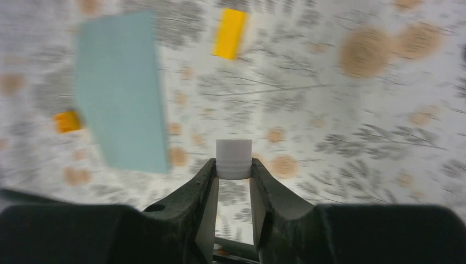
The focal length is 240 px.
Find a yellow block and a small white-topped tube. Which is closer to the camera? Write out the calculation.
Yellow block: at (232, 27), depth ~ 25.2 cm
Small white-topped tube: at (233, 156), depth ~ 12.9 cm
Comparison: 12.9 < 25.2
Closer to the camera: small white-topped tube
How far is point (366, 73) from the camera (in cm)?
22.5
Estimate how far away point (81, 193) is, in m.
0.437
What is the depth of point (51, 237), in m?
0.031
